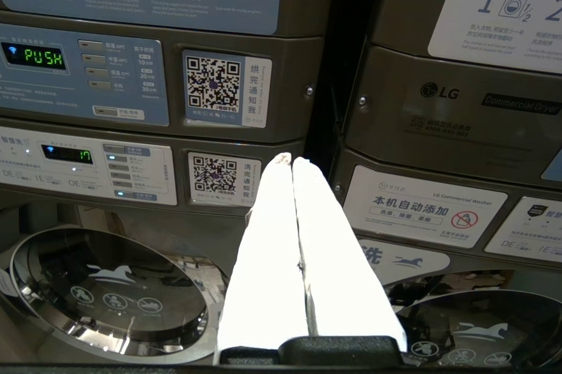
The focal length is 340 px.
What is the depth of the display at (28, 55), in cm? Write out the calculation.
Real size: about 6.8 cm
Edge pixels: (3, 52), (63, 59)
Apparent size = sqrt((63 - 3)^2 + (59 - 52)^2) = 60 px
Depth = focal length * real size / apparent size = 340 * 6.8 / 60 = 38.5 cm
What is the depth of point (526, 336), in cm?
65.3
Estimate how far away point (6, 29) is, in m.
0.369
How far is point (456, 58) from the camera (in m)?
0.341
